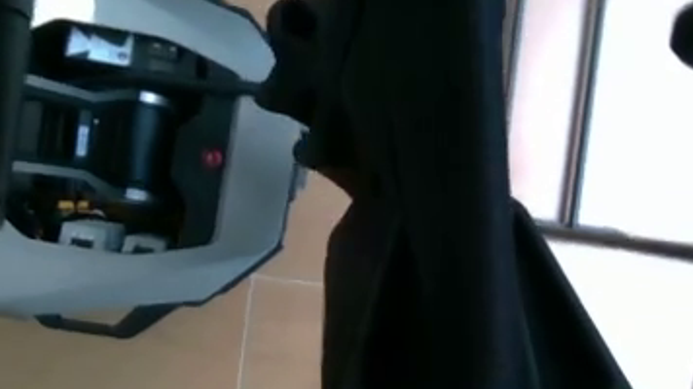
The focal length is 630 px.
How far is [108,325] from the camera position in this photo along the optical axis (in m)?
1.021

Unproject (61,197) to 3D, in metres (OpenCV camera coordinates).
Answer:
(-0.475, 0.007, 1.103)

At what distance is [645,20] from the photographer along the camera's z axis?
1.239m

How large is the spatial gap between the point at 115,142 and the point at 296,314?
1.535 ft

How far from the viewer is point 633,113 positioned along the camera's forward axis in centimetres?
124.0

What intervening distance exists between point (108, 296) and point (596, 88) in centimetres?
97.9

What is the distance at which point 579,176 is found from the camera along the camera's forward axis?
1225 mm

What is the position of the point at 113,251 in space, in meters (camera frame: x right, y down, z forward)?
(-0.375, 0.096, 1.057)

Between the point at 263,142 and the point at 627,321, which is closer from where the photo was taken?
the point at 263,142

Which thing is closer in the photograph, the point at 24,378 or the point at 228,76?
the point at 228,76

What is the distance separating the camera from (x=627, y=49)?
123.8cm

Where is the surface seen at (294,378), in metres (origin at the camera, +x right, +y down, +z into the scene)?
(-0.099, 0.367, 1.240)

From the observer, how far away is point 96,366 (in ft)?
4.058

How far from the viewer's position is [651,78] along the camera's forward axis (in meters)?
1.240

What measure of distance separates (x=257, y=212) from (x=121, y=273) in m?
0.224

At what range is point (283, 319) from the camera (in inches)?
48.71

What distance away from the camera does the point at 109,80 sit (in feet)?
3.293

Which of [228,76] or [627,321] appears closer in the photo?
[228,76]

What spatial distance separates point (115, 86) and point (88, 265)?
27.4 cm

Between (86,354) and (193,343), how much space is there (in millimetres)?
202

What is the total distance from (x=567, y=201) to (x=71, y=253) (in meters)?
0.898
